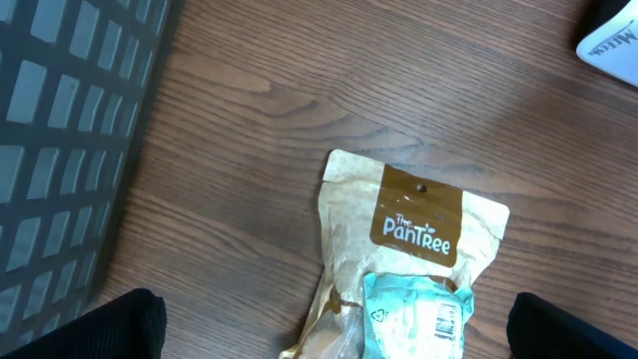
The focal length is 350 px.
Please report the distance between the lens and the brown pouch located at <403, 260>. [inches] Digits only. 9.8
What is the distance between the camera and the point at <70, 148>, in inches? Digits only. 7.5
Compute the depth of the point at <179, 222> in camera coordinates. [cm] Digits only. 29.5
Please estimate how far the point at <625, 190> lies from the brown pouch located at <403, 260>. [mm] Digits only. 200
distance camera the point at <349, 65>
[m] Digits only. 0.287
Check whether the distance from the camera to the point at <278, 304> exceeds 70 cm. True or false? False.
